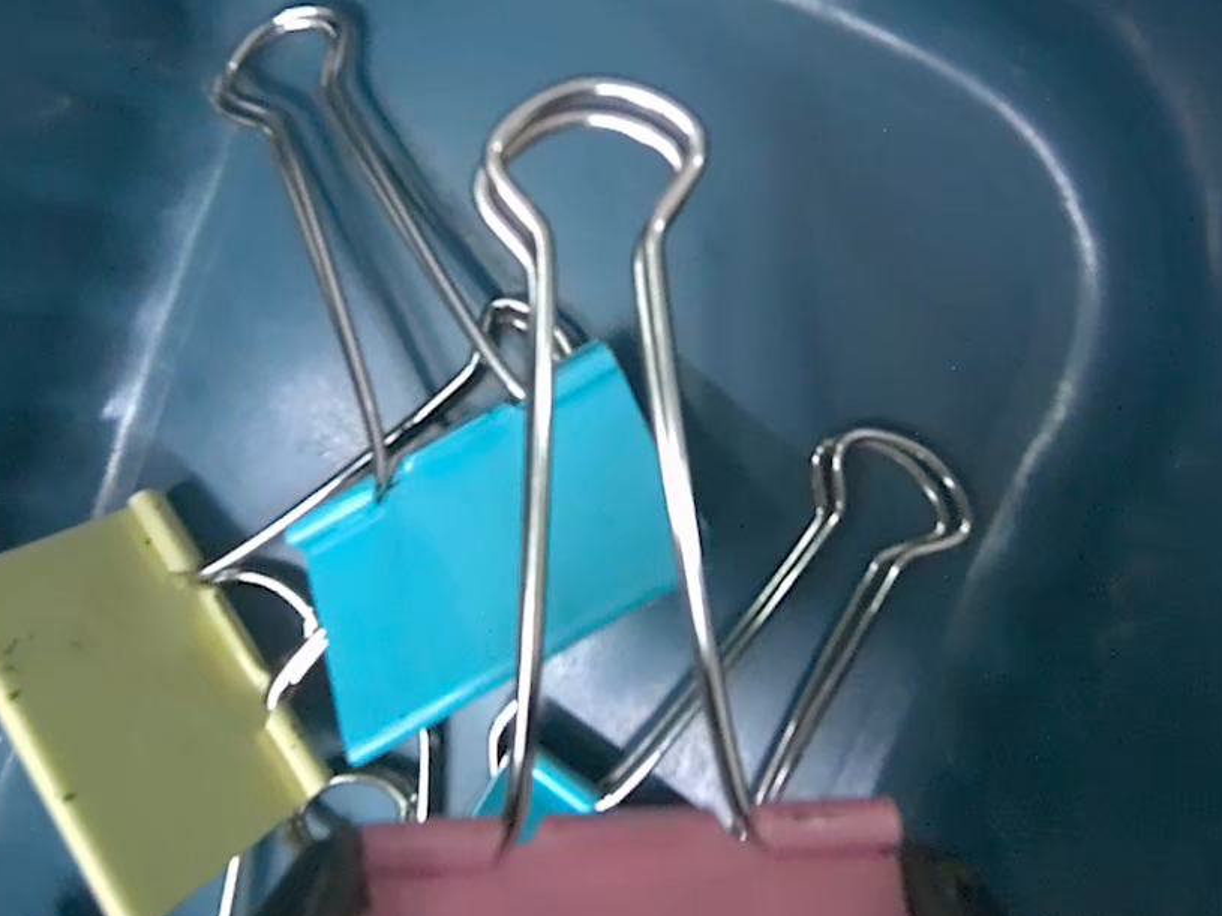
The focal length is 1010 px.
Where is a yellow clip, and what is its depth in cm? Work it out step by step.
Position in the image: (119, 669)
Endpoints: (49, 538), (225, 862)
Size in the image = √((225 - 49)² + (862 - 538)²) = 369 px
Physical size ≈ 4.9 cm
Distance = focal length × physical size / size in the image = 1010 × 4.9 / 369 = 13.4 cm
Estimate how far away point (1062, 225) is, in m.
0.14
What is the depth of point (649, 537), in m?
0.14
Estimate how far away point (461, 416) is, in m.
0.15
